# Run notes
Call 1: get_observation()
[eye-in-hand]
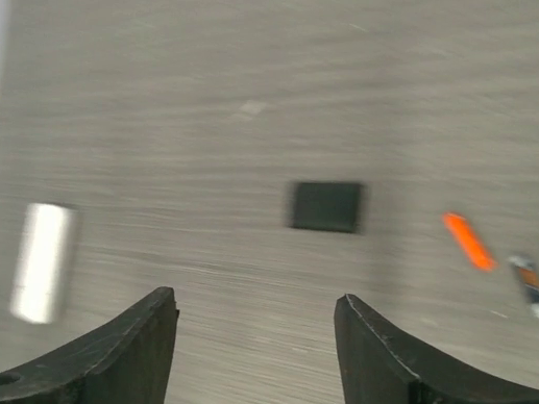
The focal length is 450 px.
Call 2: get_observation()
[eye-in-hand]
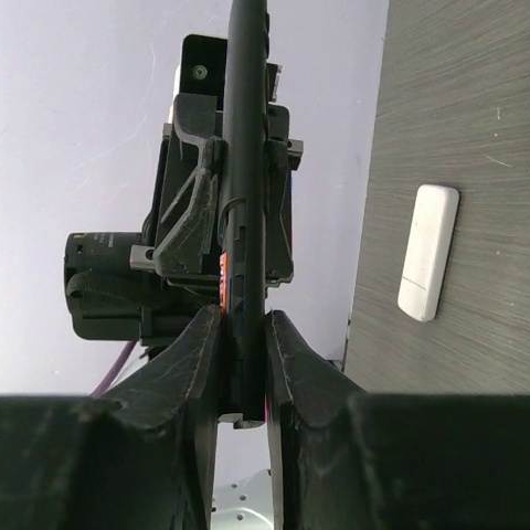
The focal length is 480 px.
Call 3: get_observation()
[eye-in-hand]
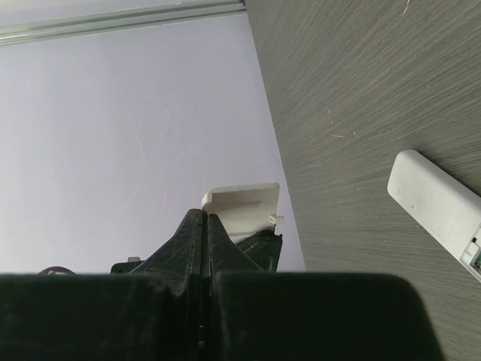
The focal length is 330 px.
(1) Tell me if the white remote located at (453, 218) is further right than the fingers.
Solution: yep
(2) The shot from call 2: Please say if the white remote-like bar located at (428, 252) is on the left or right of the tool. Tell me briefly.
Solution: My answer: right.
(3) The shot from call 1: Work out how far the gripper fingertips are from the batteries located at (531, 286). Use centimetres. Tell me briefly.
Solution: Around 22.0cm to the batteries located at (531, 286).
